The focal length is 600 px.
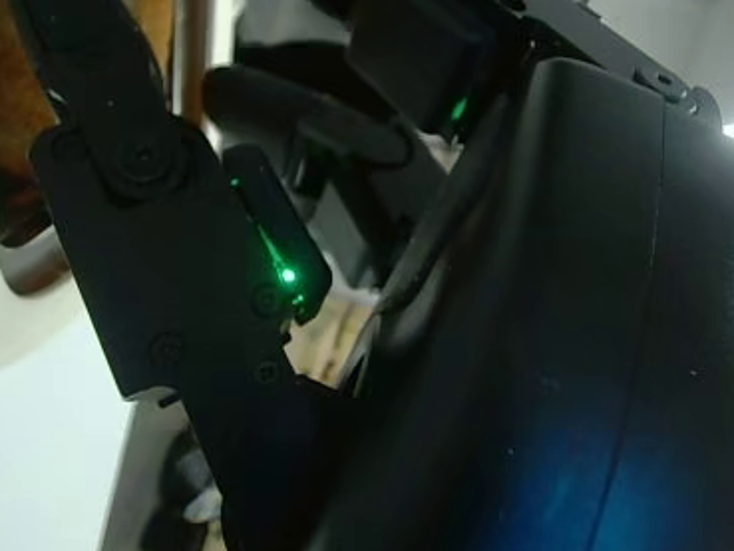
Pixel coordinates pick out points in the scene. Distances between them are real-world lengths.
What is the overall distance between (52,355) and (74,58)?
1.348 feet

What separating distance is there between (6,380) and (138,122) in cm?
38.5

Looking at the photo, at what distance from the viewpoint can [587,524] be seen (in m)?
0.054

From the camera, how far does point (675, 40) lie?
3.286 m

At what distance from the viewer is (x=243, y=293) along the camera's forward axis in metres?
0.074

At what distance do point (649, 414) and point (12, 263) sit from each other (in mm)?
120

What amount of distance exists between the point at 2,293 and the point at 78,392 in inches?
16.26

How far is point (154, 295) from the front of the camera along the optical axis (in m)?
0.073

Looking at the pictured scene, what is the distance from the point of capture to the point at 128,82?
3.05 inches

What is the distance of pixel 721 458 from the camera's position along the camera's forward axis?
58 mm

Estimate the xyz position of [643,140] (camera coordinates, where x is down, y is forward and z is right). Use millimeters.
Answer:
(-16, 68, 32)

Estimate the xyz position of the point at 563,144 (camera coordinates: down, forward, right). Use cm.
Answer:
(-1.5, 6.5, 2.2)

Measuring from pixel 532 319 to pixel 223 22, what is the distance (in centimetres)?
15.0

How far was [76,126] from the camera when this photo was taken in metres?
0.076

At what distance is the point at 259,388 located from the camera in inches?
2.80

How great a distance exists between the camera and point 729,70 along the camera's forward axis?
2975 millimetres

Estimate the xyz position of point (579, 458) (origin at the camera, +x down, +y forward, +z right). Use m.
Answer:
(0.016, 0.055, 0.019)

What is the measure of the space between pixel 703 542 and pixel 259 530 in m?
0.043
